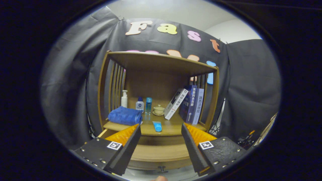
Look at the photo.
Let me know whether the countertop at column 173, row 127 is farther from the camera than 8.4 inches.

yes

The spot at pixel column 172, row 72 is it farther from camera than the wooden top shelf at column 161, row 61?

yes

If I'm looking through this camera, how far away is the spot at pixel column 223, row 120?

883 millimeters, roughly.

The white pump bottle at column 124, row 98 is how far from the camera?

Close to 522 millimeters.

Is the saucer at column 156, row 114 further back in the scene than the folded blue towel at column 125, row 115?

yes

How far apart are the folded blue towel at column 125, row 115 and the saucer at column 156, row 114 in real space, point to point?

Straight line: 250 millimeters.

